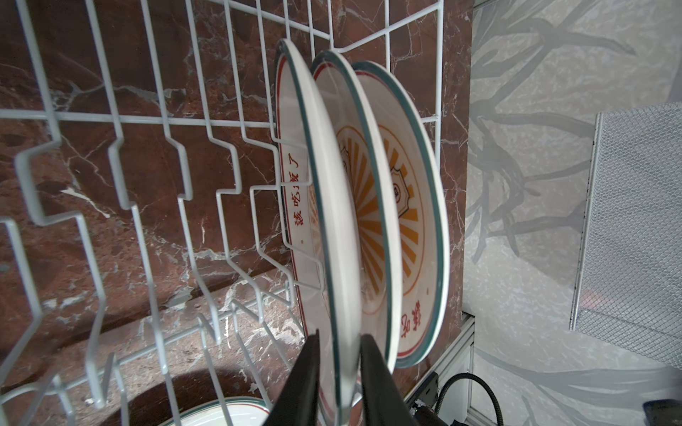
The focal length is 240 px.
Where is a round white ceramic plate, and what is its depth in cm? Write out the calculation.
Position in the image: (420, 200)
Edges: (389, 73), (430, 349)
Span in pixels = √((430 − 389)² + (349 − 73)²) = 279 px
True span ≈ 13.2 cm
Depth = focal length × true span / span in pixels = 240 × 13.2 / 279 = 11.4 cm
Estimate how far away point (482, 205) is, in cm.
60.2
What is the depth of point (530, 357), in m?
0.58
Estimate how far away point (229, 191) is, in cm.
21.4
